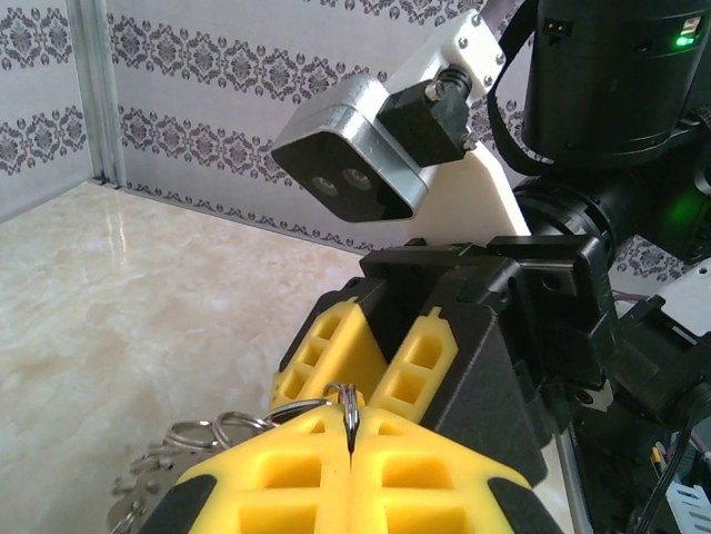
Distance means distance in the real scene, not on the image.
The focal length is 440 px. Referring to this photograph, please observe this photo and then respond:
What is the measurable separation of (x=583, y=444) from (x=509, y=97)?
0.427 metres

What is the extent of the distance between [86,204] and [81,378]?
1.158 ft

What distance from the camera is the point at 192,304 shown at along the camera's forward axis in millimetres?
499

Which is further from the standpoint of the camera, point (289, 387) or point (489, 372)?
point (289, 387)

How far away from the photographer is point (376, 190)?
0.130 m

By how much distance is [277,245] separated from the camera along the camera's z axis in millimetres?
634

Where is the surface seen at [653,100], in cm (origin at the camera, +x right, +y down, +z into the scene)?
(10.5, -5.8, 14.9)

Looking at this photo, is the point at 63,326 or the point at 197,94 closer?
the point at 63,326

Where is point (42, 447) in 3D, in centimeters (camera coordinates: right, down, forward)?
(-23.5, 13.6, 33.3)

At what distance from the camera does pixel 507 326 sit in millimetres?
135

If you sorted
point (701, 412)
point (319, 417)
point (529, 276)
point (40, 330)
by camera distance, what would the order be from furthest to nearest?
point (40, 330)
point (701, 412)
point (529, 276)
point (319, 417)

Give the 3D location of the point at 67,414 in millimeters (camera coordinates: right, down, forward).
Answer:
(-234, 119, 360)

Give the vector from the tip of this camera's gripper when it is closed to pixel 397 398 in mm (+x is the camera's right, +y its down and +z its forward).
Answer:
(12, 0, 24)

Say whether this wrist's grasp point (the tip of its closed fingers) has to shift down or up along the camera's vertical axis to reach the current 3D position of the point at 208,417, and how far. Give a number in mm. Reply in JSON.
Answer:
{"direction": "down", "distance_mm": 94}

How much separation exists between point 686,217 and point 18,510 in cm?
43.2

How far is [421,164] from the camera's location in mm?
127

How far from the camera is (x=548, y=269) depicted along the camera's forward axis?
12.9 centimetres

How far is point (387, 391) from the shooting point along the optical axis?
11.9 centimetres

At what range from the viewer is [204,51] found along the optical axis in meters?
0.643

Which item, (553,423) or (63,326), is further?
(63,326)

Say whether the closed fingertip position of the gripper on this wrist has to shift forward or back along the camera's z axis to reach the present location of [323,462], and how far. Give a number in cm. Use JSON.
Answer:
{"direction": "back", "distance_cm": 2.4}

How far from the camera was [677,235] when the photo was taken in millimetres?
199

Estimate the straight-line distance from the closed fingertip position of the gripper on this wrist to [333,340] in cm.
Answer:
5.8

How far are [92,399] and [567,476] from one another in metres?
0.423

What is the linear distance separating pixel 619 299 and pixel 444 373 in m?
0.664

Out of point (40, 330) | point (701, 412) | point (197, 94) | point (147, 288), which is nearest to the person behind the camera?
point (701, 412)

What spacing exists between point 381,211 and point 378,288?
0.116 ft
